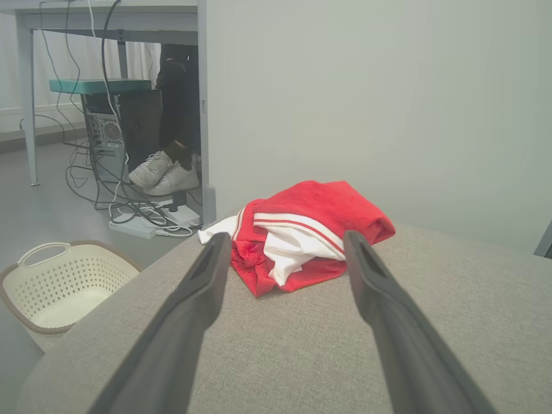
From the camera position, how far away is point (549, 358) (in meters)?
0.23

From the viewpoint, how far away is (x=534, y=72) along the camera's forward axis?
0.56 meters

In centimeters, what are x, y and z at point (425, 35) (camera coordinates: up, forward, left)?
(38.1, 61.4, -33.1)

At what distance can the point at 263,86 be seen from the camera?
793 mm

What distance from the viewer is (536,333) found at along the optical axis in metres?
0.26

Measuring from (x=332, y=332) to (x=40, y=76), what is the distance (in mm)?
2323

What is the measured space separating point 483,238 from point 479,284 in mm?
476

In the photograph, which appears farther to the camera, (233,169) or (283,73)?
(233,169)

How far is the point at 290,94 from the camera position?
2.533ft

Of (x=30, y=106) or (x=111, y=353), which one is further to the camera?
(x=30, y=106)

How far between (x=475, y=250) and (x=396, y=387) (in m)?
0.46

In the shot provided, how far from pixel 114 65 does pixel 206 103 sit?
129.6cm

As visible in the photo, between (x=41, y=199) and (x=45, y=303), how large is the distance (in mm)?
847

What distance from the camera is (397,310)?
67 millimetres

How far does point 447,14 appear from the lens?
23.12 inches

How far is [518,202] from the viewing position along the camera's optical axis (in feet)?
2.12

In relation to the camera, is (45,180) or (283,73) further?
(45,180)

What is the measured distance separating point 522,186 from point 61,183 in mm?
1946

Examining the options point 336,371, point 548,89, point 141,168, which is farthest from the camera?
point 141,168

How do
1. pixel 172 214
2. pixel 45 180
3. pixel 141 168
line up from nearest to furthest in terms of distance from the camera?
pixel 172 214 < pixel 141 168 < pixel 45 180

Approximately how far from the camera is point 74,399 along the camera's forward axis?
22.0cm

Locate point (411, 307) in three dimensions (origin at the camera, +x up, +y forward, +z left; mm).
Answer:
(-25, 68, -34)

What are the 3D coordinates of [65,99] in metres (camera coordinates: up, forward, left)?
(0.705, 1.922, 1.383)
